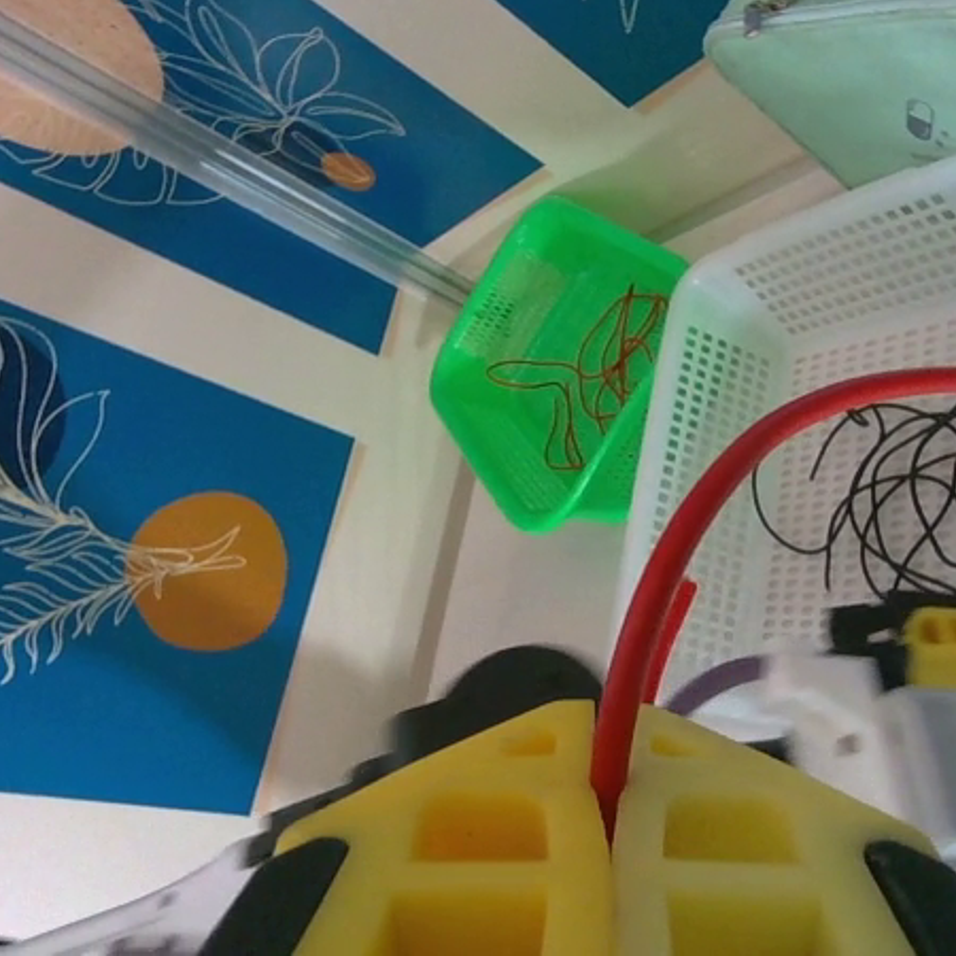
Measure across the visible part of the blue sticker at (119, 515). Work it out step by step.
Actual size ≈ 41.8 cm
Edges: (93, 800), (135, 356)
Apparent size = √((135 − 93)² + (800 − 356)²) = 446 px
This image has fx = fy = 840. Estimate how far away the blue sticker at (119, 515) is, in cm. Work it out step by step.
Distance = focal length × actual size ÷ apparent size = 840 × 41.8 ÷ 446 = 78.7 cm
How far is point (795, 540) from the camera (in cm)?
59.8
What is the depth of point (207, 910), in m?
0.289
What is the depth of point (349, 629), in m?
0.933
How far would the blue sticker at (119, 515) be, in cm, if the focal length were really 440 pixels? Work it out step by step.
Distance = focal length × actual size ÷ apparent size = 440 × 41.8 ÷ 446 = 41.2 cm
